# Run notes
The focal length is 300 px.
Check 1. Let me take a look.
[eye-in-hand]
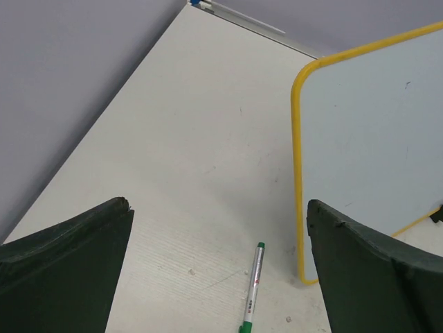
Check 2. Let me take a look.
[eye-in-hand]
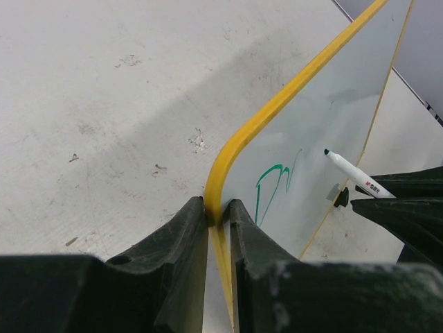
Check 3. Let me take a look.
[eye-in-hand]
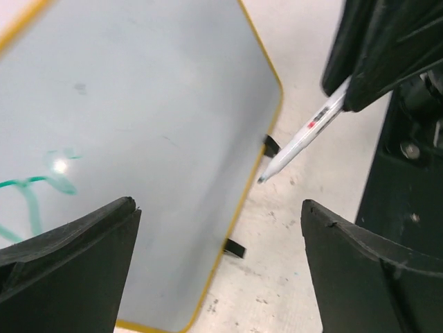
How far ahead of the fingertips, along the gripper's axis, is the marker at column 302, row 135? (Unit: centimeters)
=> 4.1
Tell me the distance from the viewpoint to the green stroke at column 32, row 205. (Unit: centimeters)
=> 19.0
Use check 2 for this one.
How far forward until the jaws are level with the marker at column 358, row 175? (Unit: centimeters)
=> 5.5
